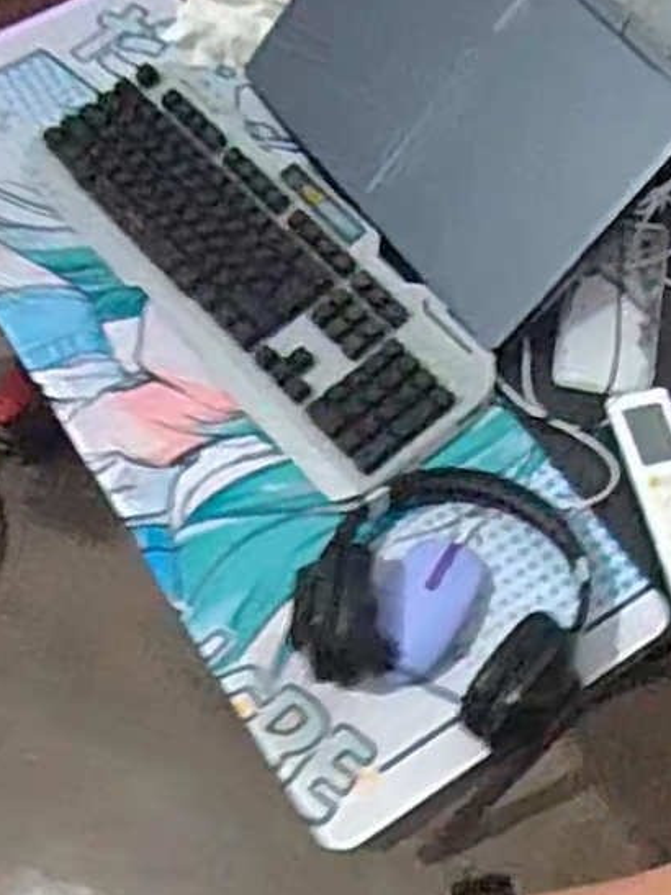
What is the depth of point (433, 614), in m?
0.768
